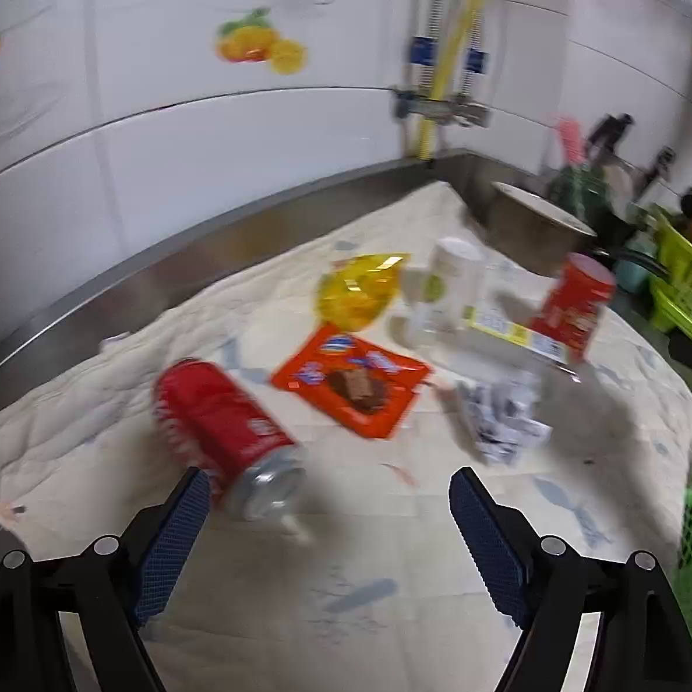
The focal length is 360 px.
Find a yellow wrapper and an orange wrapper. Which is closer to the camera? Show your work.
Yellow wrapper: at (354, 295), depth ≈ 33.4 cm
Orange wrapper: at (363, 385), depth ≈ 28.4 cm
Compare the depths: 28.4 < 33.4
Closer to the camera: orange wrapper
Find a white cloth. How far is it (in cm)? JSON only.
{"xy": [344, 627], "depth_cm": 18.3}
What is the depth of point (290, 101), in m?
0.261
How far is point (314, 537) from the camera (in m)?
0.223
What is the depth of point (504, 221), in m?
0.467
